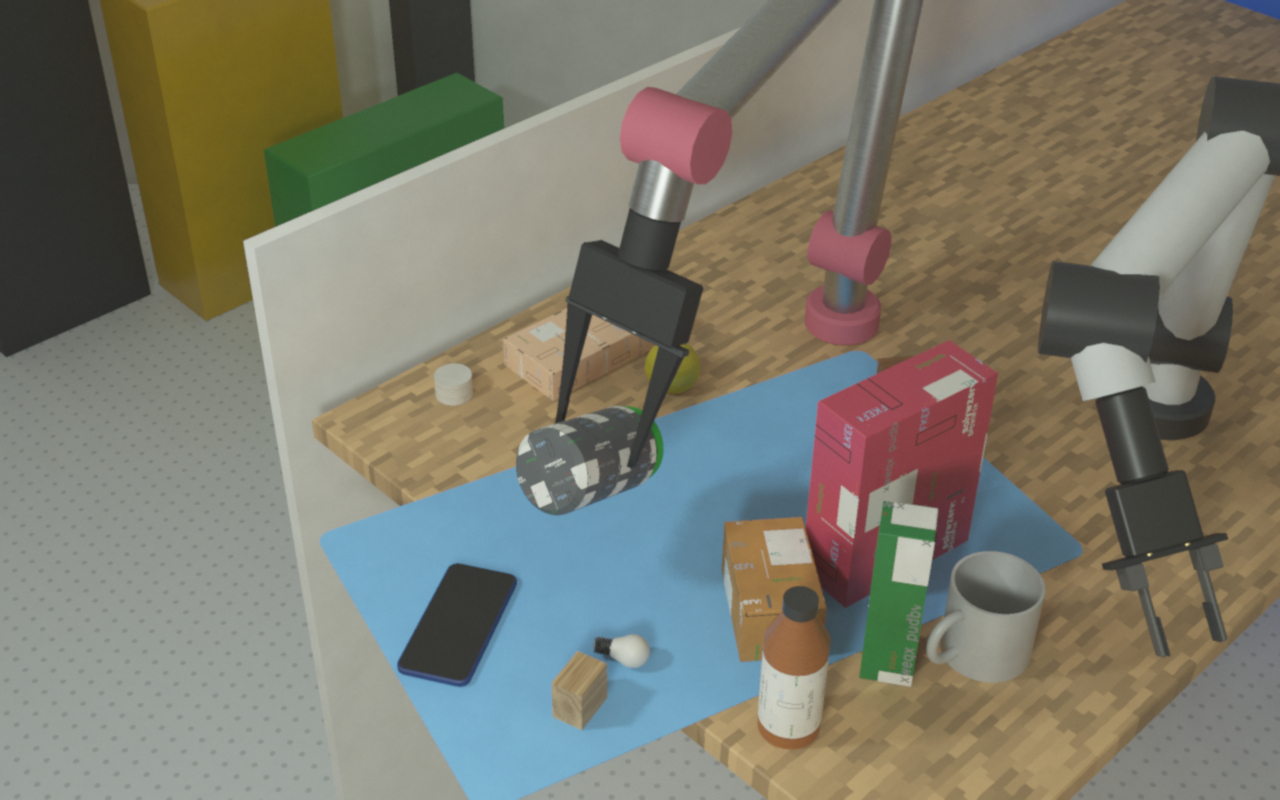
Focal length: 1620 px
<question>What's the depth of the box at (896, 458) in this frame?</question>
<answer>148 cm</answer>
<question>am i right that the cylinder at (453, 384) is further from camera than the block at (579, 690)
Answer yes or no.</question>
<answer>yes</answer>
<question>Is the mug at (985, 633) more distant from the camera than 92 cm? Answer yes or no.</question>
<answer>yes</answer>
<question>Calculate the distance from the block at (579, 690) to the mug at (985, 633).</question>
<answer>37 cm</answer>
<question>How far would I have to move to get from the cylinder at (453, 384) to the box at (896, 458) in a straight line?</question>
<answer>55 cm</answer>
<question>Kindly provide the distance between the point at (1262, 142) and the point at (711, 663).</question>
<answer>68 cm</answer>
<question>What's the camera's distance to the point at (1278, 325)?</question>
<answer>194 cm</answer>
<question>So is the point at (93, 13) further from the camera than 230 cm, would you say? Answer yes or no.</question>
<answer>yes</answer>
